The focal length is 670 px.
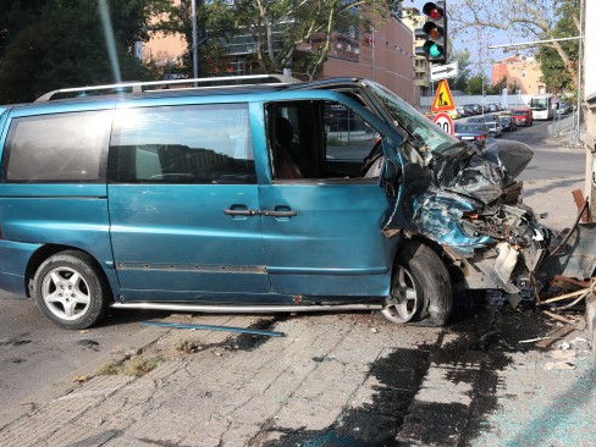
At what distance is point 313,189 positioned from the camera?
530 cm

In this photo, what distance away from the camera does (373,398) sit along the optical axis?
14.3 ft

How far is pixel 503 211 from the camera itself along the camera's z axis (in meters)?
5.31

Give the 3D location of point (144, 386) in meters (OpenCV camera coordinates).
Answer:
(-1.06, 1.13, 4.67)

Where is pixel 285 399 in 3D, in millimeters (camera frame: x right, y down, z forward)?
(-83, 1146, 4370)

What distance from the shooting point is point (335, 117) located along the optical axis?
7.19 meters

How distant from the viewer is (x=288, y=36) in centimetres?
3554

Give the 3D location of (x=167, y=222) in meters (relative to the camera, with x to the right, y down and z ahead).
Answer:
(-1.10, -0.01, 5.68)

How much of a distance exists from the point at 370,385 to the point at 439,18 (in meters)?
8.14

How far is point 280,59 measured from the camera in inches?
1401

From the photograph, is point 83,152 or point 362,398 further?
point 83,152

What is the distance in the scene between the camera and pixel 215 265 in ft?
18.5

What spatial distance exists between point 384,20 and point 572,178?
61.3ft

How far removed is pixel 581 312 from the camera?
19.3 ft

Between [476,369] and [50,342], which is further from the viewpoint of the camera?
[50,342]

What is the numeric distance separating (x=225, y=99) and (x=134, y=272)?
1704mm

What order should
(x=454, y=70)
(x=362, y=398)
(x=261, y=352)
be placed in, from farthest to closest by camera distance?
(x=454, y=70) → (x=261, y=352) → (x=362, y=398)

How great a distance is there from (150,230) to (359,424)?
2.63 m

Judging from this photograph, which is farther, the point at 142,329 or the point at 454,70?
the point at 454,70

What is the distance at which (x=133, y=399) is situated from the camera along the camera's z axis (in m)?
4.46

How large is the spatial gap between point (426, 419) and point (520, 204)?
2.41 m

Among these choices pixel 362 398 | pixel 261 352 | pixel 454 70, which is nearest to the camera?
pixel 362 398

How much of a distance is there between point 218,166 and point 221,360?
1581 millimetres
